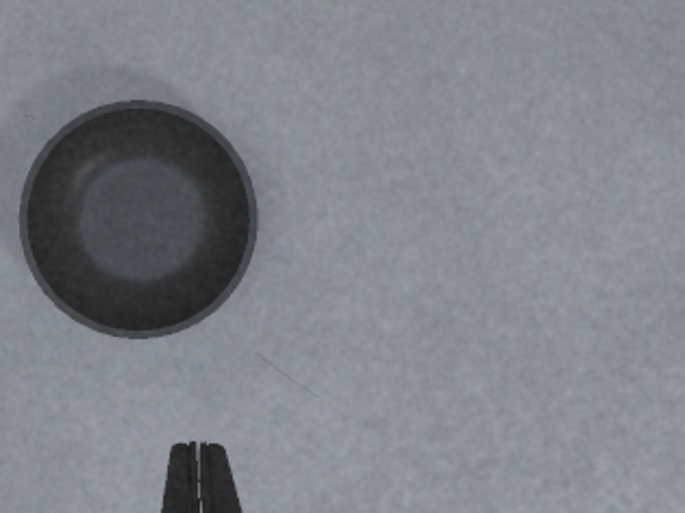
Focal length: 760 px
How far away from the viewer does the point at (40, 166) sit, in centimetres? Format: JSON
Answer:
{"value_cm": 25.7}
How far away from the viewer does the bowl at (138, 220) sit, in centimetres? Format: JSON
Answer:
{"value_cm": 28.0}
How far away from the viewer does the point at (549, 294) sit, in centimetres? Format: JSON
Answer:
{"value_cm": 31.7}
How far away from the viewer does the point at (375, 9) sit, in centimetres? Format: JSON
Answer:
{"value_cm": 29.9}
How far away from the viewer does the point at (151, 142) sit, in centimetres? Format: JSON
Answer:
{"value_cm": 27.7}
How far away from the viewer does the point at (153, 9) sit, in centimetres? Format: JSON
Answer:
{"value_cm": 28.1}
